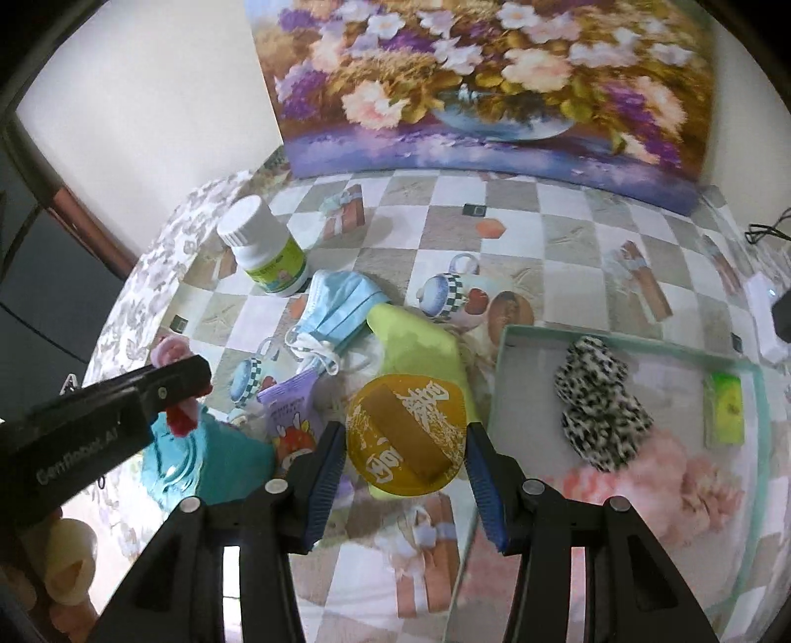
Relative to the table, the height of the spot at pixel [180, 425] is 0.120m.
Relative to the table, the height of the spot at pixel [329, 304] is 0.022m.
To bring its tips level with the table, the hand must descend 0.095m.
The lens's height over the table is 0.225m.
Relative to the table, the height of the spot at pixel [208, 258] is 0.018m.
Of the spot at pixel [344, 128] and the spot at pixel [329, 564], the spot at pixel [344, 128] is higher.
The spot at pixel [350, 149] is 0.034m above the table.
